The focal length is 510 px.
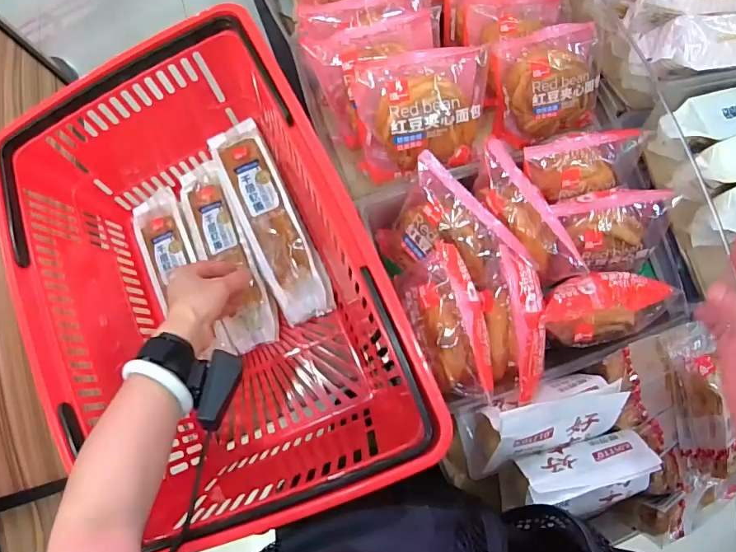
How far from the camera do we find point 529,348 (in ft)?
1.328

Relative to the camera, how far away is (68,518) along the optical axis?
269mm

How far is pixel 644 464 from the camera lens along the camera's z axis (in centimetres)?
34.9

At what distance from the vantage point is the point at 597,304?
0.410m

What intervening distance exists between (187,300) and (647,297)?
419 mm

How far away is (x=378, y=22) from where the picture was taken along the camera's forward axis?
0.447m

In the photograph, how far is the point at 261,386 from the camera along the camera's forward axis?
0.615 meters

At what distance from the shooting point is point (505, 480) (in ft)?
1.544

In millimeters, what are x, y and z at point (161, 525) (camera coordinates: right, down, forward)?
(-190, 237, 410)

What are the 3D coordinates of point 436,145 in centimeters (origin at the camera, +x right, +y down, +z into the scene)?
(6.6, -12.3, 46.7)

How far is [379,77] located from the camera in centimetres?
40.2

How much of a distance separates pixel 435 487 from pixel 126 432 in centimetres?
25.5

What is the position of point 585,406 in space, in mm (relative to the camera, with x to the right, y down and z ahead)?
(181, 103, 379)

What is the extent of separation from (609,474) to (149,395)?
0.378 metres

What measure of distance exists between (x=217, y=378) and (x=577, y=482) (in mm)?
318

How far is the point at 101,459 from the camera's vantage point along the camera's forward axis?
31.6 cm

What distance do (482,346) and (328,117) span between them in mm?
282
